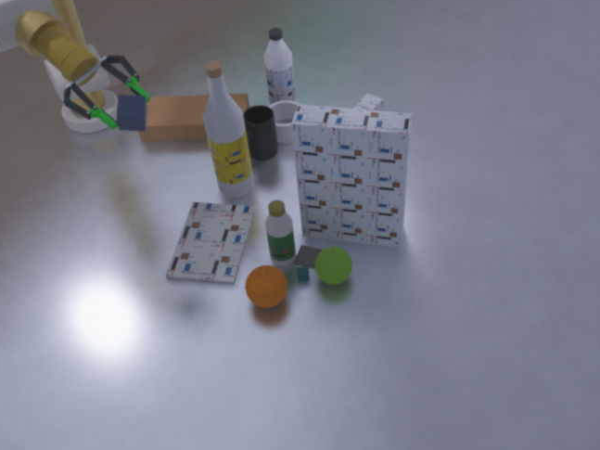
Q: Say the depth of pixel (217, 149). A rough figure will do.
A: 1.3 m
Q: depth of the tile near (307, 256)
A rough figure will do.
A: 1.3 m
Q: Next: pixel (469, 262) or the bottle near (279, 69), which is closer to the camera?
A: pixel (469, 262)
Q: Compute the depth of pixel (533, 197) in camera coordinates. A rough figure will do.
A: 1.3 m
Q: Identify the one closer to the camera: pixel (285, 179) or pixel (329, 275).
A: pixel (329, 275)
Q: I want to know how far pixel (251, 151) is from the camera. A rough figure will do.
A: 1.4 m
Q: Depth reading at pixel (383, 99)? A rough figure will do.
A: 1.5 m
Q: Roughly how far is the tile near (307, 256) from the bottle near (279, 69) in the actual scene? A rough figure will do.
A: 0.5 m
